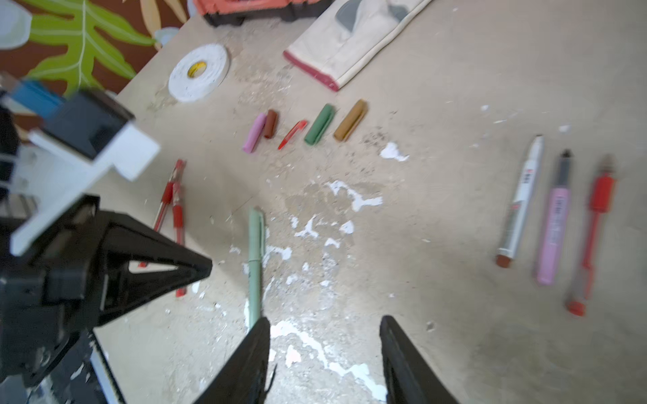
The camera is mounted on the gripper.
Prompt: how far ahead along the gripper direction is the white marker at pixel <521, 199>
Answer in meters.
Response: 0.121 meters

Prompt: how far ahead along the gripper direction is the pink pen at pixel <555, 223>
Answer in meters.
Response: 0.101 meters

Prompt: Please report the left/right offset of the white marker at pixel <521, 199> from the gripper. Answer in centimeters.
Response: Right 17.7 centimeters

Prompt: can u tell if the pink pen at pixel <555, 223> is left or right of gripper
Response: Right

